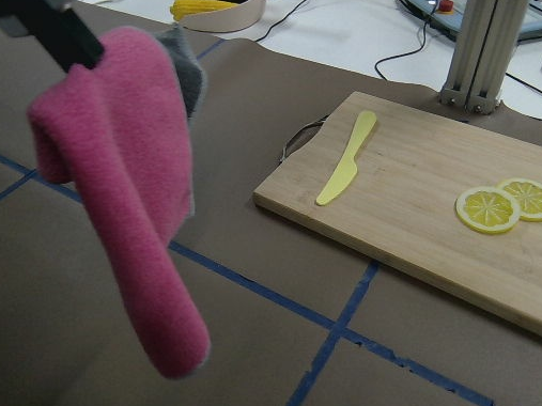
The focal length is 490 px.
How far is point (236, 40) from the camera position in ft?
2.66

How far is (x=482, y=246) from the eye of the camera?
1.521ft

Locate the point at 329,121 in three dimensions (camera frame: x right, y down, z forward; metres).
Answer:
(0.072, -0.100, 0.610)

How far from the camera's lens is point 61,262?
1.561 ft

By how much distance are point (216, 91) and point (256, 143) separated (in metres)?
0.14

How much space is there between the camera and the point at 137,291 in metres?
0.24

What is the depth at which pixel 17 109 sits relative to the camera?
676 mm

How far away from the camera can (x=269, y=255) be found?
479mm

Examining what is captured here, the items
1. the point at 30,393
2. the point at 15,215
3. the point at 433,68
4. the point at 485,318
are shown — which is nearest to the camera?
the point at 30,393

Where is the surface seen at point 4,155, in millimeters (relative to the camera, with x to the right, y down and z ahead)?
(-330, -59, 600)

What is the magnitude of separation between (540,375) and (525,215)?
0.16 m

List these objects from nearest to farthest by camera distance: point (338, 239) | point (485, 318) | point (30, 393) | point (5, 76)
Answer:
point (30, 393) → point (485, 318) → point (338, 239) → point (5, 76)

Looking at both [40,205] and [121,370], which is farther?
[40,205]

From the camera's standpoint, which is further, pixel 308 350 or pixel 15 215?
pixel 15 215

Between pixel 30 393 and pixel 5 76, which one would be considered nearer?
pixel 30 393

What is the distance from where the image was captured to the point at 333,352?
40.4cm

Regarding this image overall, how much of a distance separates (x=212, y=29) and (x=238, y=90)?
42.2 centimetres

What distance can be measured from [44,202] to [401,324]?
1.291ft

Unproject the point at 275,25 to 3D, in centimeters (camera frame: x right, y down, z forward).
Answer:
(0.9, -39.1, 108.8)

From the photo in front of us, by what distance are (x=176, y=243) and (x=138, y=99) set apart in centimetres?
22.0

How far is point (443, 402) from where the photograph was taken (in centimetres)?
37.3

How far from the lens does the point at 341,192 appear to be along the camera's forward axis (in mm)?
518

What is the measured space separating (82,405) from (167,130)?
22.4 centimetres
